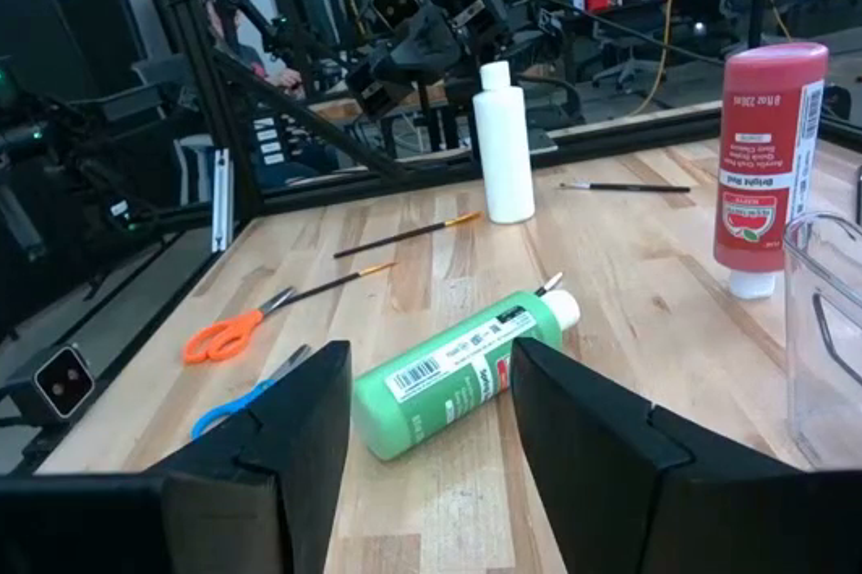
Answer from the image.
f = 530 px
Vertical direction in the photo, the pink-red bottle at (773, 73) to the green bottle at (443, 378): down.
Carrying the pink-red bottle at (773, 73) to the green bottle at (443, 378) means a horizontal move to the left in the frame.
